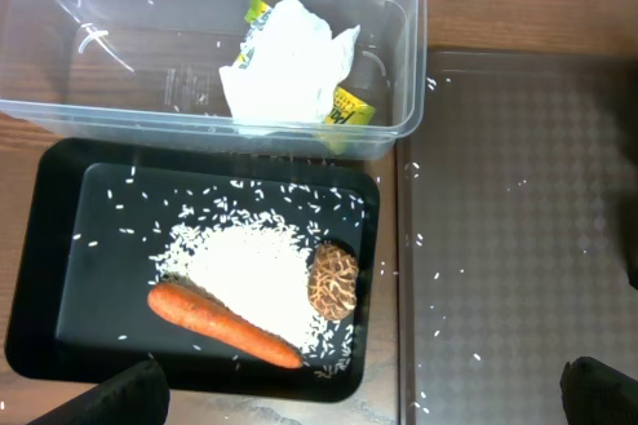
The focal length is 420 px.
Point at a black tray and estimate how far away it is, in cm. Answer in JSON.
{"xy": [83, 286], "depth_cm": 35.5}
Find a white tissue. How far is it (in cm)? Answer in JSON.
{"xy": [278, 91], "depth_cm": 34.2}
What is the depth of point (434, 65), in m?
0.397
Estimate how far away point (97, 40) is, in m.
0.382
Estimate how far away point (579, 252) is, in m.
0.387
